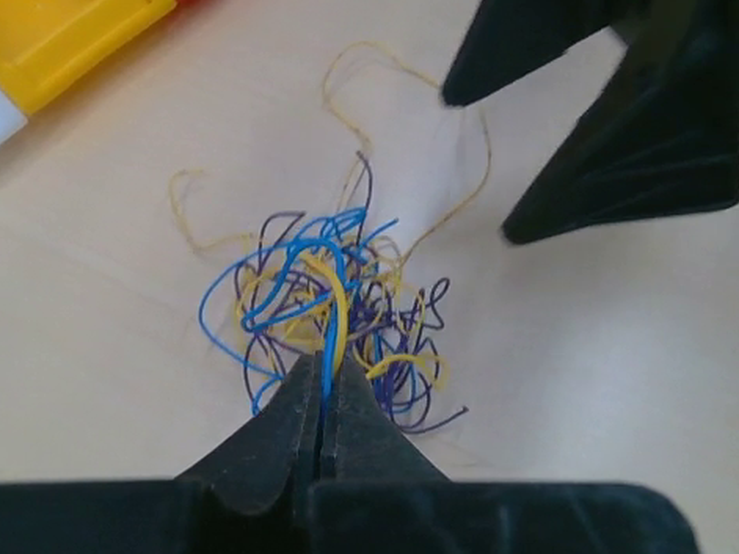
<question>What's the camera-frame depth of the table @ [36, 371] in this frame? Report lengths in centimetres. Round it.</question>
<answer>About 34 centimetres.</answer>
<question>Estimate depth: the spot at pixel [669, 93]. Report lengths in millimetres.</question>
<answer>About 185 millimetres.</answer>
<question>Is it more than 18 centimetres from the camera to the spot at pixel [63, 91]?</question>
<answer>Yes.</answer>
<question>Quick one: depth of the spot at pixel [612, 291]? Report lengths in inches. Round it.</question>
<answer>About 14 inches.</answer>
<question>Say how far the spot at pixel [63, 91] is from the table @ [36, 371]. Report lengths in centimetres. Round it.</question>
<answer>About 19 centimetres.</answer>
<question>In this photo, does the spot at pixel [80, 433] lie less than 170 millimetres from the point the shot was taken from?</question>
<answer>No.</answer>
